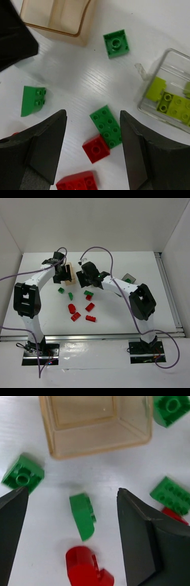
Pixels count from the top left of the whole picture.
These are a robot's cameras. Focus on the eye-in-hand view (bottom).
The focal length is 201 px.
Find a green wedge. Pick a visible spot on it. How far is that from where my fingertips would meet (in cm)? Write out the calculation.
Where the fingertips would meet: pixel (68, 492), depth: about 14.9 cm
Green wedge: pixel (83, 515), depth: about 22.1 cm
Ahead = object depth - fingertip depth = 22.1 - 14.9 = 7.2 cm
Right of the fingertips: about 1.3 cm
Down from the fingertips: about 3.4 cm
Distance = sqrt(ahead^2 + right^2 + down^2) = sqrt(7.2^2 + 1.3^2 + 3.4^2) = 8.1 cm
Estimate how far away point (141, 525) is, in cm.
8.2
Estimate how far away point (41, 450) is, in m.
0.215
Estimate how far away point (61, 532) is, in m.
0.268
